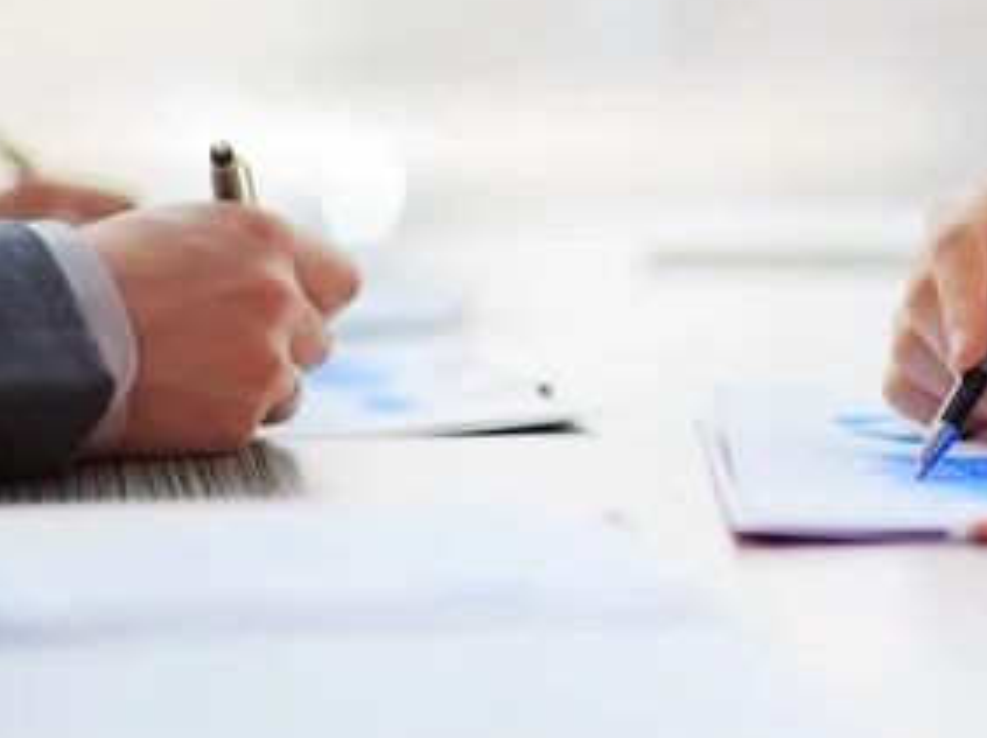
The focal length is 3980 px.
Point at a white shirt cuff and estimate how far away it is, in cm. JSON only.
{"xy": [96, 320], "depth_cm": 142.2}
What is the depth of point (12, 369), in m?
1.38
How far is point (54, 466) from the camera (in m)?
1.40
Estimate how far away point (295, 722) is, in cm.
104.3
